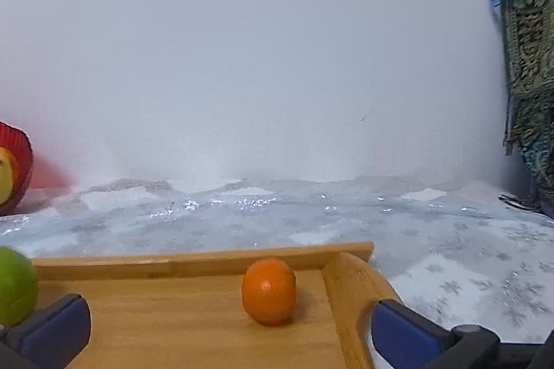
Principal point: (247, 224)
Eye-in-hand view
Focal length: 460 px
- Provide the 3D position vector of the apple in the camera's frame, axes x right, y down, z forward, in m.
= (-0.161, 0.061, 0.284)
